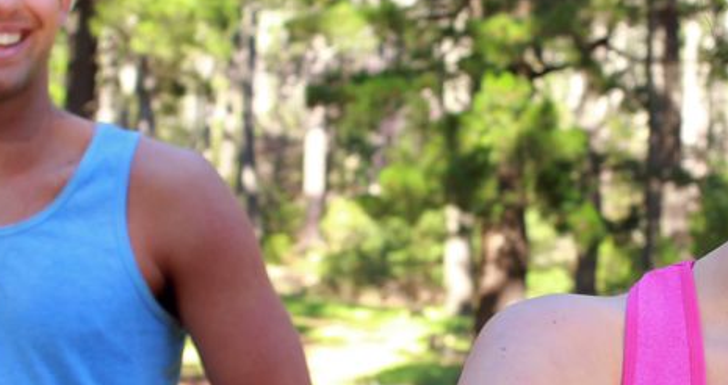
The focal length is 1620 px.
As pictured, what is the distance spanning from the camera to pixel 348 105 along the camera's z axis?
1484 centimetres

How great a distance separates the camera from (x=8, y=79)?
8.29 feet

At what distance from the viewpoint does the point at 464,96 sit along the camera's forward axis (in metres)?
20.3

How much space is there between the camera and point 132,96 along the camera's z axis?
127 ft

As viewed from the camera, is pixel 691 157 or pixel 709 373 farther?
pixel 691 157

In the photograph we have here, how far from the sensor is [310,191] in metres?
38.1

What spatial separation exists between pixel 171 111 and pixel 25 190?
2188 cm

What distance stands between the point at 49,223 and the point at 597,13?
1296 cm

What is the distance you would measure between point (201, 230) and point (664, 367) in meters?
1.12

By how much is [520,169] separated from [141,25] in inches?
169

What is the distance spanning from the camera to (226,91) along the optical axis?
1684 inches

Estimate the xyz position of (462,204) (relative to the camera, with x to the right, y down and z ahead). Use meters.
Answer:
(0.88, 0.10, 14.38)

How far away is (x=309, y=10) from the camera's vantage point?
16868 millimetres

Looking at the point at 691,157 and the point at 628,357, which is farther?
the point at 691,157

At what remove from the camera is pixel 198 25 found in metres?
16.7

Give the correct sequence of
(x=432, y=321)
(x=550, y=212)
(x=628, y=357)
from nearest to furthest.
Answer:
1. (x=628, y=357)
2. (x=550, y=212)
3. (x=432, y=321)

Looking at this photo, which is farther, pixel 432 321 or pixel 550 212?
pixel 432 321

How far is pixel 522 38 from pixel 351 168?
33006 mm

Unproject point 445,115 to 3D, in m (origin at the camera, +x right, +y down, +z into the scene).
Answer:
(0.74, -0.71, 14.71)

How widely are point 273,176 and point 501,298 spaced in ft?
111

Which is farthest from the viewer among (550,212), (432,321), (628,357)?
(432,321)

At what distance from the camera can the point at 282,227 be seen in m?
38.1

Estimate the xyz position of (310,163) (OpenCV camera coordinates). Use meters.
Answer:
(-1.25, -0.69, 38.54)
